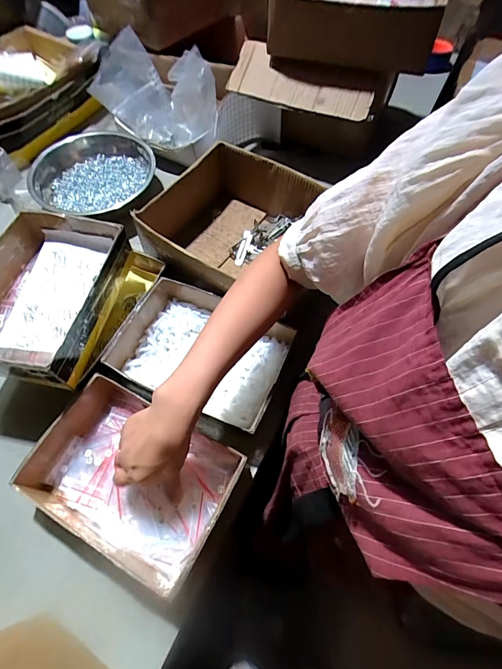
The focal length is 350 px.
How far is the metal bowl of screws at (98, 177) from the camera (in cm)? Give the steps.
Opposite edges: (27, 175), (154, 175)
True size ~ 27.1 cm
Size in the image = 154 - 27 = 127 px
Depth = focal length * true size / size in the image = 350 * 27.1 / 127 = 74.7 cm
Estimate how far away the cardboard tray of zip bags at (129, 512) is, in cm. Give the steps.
Opposite edges: (43, 434), (211, 533)
True size ~ 25.9 cm
Size in the image = sqrt((211 - 43)**2 + (533 - 434)**2) = 195 px
Depth = focal length * true size / size in the image = 350 * 25.9 / 195 = 46.5 cm
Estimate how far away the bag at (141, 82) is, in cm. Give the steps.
Opposite edges: (89, 86), (216, 125)
True size ~ 30.0 cm
Size in the image = sqrt((216 - 89)**2 + (125 - 86)**2) = 133 px
Depth = focal length * true size / size in the image = 350 * 30.0 / 133 = 78.9 cm
